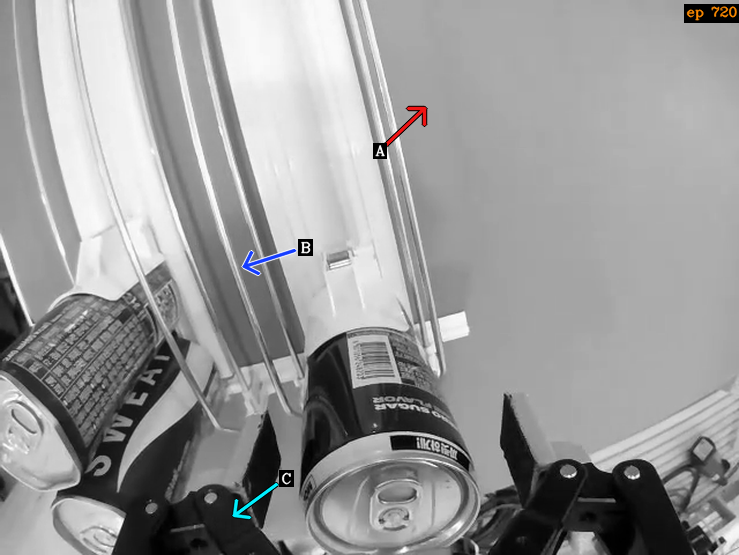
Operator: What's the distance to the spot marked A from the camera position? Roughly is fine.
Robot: Estimated at 8 in.
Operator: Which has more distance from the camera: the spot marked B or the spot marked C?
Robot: The spot marked B, it's more distant.
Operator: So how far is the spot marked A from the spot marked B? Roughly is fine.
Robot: Straight line: 5 in.
